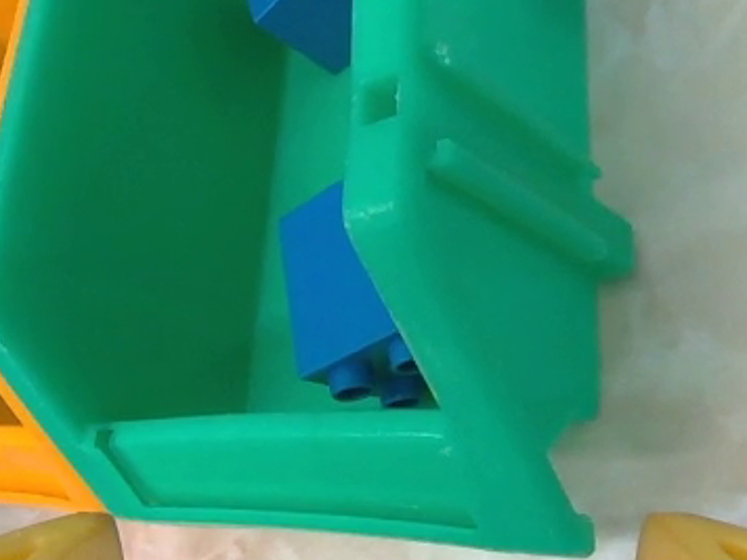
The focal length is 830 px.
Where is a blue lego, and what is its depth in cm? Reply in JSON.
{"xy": [349, 345], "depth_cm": 15.7}
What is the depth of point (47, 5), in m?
0.196
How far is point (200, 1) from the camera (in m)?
0.232
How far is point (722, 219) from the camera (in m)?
0.155
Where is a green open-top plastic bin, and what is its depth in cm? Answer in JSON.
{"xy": [162, 128], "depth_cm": 21.4}
